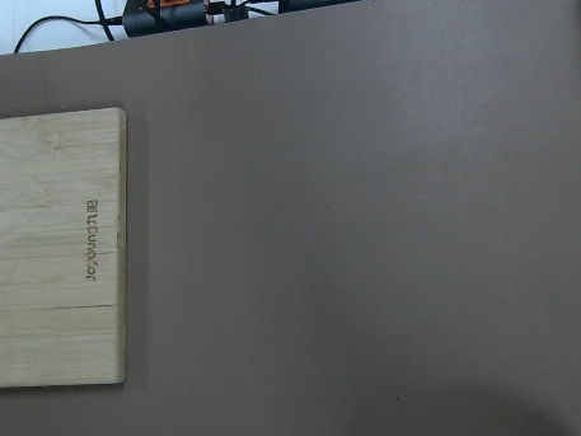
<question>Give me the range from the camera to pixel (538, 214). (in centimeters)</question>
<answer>Its depth is about 46 cm.</answer>
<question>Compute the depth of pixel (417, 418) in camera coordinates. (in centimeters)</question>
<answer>Around 46 cm.</answer>
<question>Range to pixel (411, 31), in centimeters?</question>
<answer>It's about 51 cm away.</answer>
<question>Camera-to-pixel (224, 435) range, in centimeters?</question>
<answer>Looks like 49 cm.</answer>
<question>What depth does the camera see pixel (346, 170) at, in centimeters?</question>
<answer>Its depth is about 50 cm.</answer>
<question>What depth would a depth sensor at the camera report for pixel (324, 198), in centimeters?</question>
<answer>Close to 50 cm.</answer>
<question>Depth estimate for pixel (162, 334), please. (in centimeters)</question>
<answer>51 cm, roughly.</answer>
